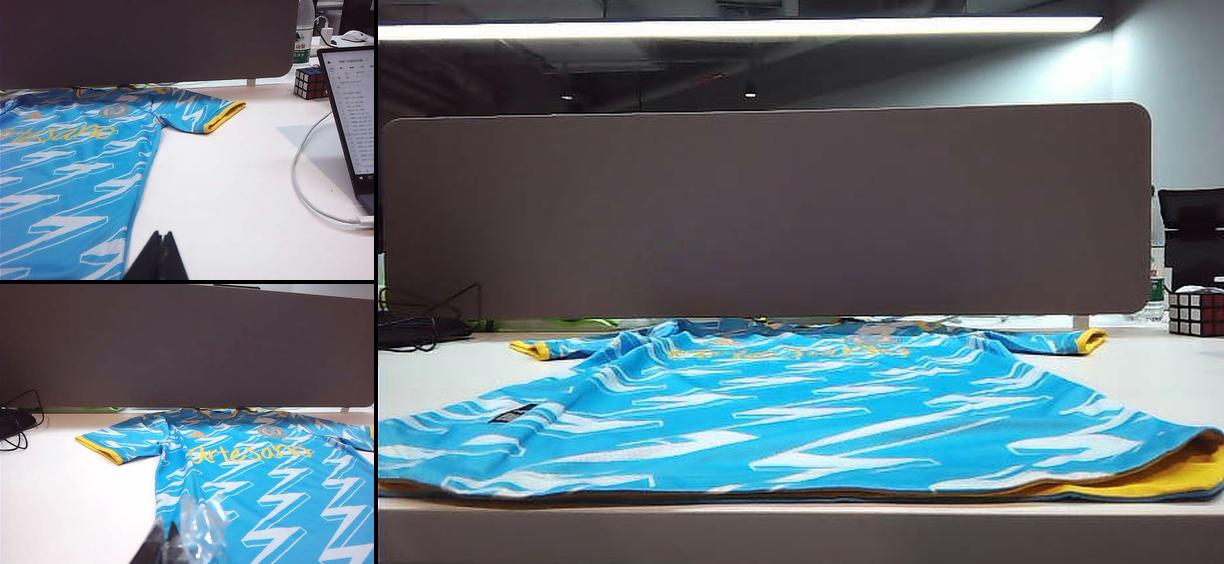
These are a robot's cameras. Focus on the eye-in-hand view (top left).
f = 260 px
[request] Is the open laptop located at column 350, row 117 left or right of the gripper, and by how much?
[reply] 21.7 cm to the right
